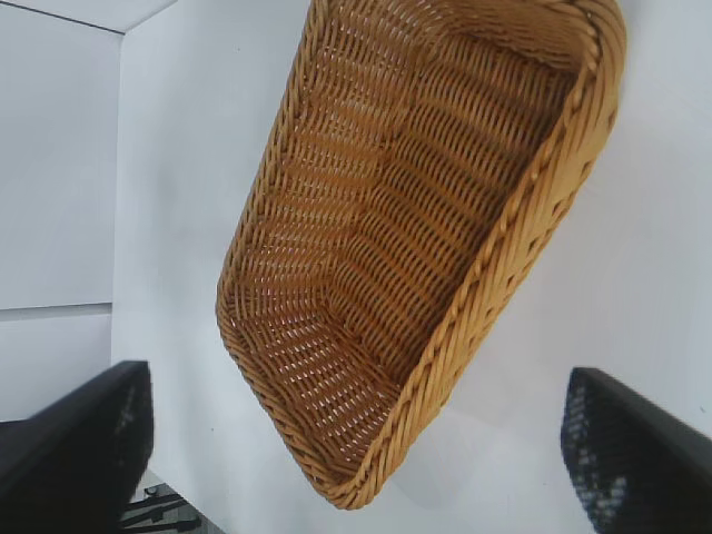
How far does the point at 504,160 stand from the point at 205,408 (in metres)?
0.41

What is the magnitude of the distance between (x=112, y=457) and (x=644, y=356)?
250 millimetres

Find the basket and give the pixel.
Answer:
(502, 268)

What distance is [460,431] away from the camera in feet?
1.14

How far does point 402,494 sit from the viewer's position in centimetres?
38.0

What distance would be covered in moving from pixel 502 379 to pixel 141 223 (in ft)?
1.74

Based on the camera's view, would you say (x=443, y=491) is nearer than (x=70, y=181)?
Yes

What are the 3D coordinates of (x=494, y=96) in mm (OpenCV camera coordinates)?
(79, -93, 336)

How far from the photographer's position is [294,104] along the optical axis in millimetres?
348

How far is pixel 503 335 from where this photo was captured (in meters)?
0.33

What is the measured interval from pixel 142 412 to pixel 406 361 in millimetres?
274

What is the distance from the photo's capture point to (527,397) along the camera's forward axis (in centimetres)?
31.7

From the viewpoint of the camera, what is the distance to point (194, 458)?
60.1cm

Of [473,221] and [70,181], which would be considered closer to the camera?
[473,221]

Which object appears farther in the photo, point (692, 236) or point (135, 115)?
point (135, 115)

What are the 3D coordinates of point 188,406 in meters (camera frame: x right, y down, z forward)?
(-0.184, 0.164, 0.615)

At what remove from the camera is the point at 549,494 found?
1.007 ft

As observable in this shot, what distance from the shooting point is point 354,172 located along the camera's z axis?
0.39m
